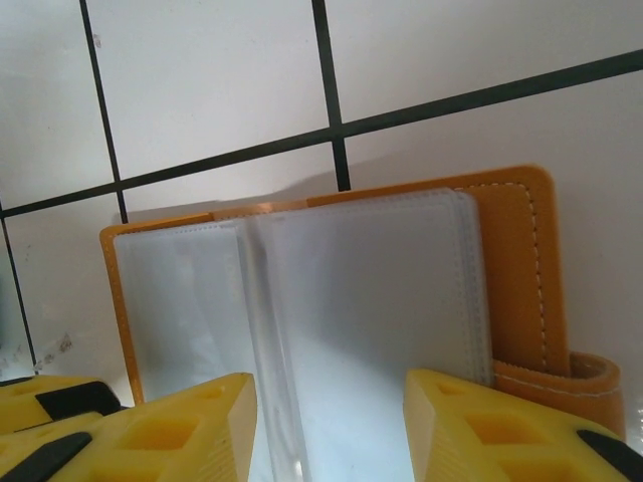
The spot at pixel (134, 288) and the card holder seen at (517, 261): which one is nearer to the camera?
the card holder seen at (517, 261)
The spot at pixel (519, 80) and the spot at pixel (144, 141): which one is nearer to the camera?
the spot at pixel (519, 80)
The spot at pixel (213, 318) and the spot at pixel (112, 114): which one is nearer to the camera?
the spot at pixel (213, 318)
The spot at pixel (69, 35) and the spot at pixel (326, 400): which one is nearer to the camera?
the spot at pixel (326, 400)
